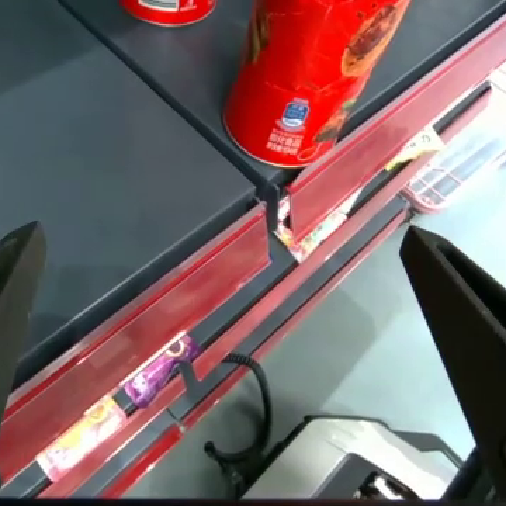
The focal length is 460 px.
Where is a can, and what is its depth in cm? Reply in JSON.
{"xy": [319, 40], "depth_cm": 18.4}
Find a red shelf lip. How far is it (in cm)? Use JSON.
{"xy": [49, 401], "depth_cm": 19.9}
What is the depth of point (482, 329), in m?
0.09
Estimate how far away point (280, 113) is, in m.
0.22
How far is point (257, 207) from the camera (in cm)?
23.2
